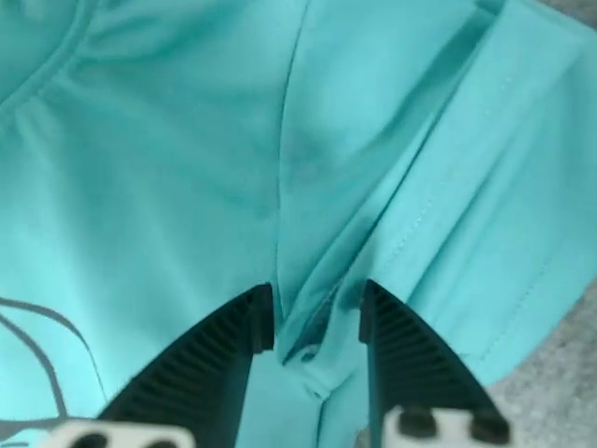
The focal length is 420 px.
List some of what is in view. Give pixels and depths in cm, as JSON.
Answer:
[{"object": "teal shirt", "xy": [186, 168], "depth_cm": 12.4}]

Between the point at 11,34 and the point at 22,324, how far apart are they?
8.7cm

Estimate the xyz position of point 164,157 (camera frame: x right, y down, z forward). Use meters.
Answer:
(-0.039, -0.019, 0.123)

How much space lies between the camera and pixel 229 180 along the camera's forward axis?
0.126 metres

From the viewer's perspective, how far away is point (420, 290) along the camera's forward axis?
0.135 m

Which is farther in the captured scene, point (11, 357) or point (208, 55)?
point (11, 357)

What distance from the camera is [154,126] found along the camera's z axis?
0.120 m

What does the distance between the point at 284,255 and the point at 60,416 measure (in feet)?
0.325

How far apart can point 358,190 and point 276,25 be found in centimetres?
5.0

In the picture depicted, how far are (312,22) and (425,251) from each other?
73 mm

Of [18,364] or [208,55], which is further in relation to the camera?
[18,364]

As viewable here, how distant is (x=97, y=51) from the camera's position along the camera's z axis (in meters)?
0.114

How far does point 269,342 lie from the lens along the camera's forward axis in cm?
12.4

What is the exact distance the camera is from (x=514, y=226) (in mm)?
130

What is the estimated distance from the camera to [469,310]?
13.8 centimetres

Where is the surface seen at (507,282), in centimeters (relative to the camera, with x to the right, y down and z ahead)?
(6.7, 1.9, 13.6)

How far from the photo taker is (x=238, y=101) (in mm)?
119
